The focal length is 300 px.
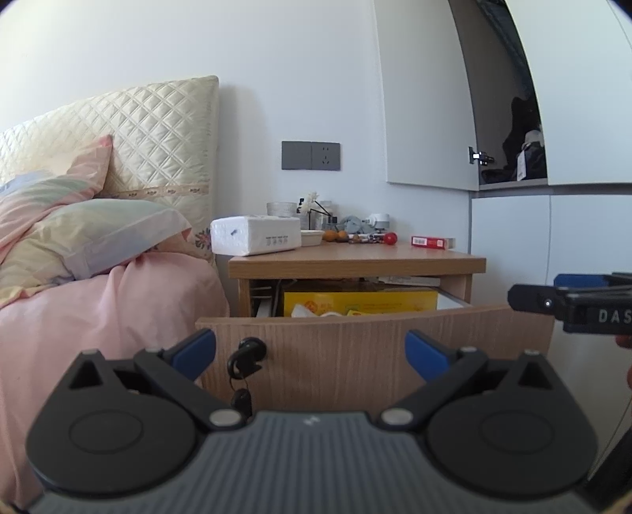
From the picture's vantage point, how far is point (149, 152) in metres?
0.614

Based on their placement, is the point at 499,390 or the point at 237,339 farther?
the point at 237,339

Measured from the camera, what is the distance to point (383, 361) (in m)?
0.241

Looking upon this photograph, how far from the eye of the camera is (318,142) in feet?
2.645

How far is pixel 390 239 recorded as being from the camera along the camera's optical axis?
25.12 inches

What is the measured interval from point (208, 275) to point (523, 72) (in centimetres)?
142.1

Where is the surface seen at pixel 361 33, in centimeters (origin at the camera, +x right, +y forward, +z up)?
(16.4, 76.3, 78.5)

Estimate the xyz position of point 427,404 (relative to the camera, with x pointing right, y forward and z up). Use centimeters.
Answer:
(2.8, 6.3, -3.5)

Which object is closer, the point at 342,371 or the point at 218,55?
the point at 342,371

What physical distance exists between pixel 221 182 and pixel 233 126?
17.3 centimetres

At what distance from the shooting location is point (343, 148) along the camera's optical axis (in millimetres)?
820

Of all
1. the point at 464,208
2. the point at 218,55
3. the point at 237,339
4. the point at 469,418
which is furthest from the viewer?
the point at 464,208

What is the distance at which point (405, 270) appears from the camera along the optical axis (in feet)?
1.325

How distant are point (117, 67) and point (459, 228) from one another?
1.321m

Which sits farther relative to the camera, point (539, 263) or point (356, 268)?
point (539, 263)

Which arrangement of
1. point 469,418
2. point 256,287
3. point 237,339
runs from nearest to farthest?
point 469,418, point 237,339, point 256,287

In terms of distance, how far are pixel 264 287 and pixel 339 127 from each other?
0.592m

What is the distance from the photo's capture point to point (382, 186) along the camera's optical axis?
85.1 centimetres

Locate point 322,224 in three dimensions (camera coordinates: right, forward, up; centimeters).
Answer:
(2.3, 78.0, 10.2)

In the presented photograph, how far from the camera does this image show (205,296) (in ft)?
1.673

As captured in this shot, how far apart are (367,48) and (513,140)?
2.029 ft

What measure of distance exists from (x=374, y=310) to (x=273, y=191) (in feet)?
1.623

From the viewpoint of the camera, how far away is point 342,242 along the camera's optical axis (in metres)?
0.667
